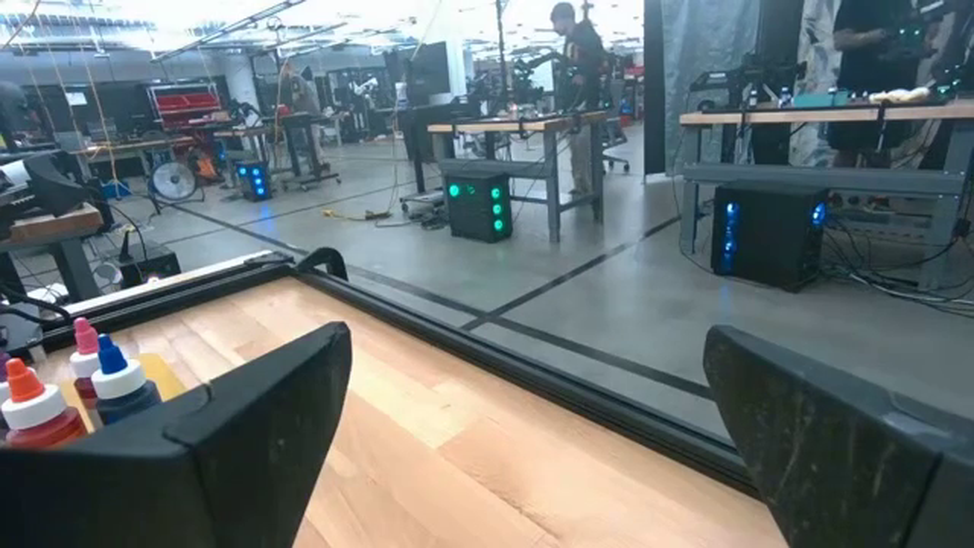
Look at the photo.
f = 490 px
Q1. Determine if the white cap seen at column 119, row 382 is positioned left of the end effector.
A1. Yes.

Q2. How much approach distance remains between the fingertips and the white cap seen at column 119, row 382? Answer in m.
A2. 0.178 m.

